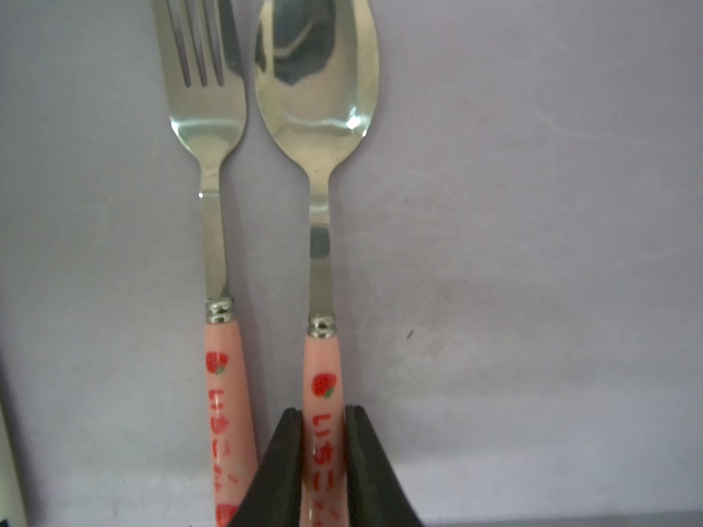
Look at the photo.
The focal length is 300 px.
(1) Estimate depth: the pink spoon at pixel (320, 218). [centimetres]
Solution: Its depth is about 9.2 cm.
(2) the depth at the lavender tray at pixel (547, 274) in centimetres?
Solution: 10.7 cm, roughly.
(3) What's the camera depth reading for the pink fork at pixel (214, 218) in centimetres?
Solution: Roughly 8.9 cm from the viewpoint.
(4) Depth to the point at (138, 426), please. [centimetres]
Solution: Around 9.8 cm.
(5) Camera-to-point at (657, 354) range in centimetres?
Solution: The depth is 11.8 cm.
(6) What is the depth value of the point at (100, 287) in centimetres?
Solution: Roughly 8.9 cm.
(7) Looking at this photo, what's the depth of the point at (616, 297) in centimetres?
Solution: Somewhere near 11.2 cm.
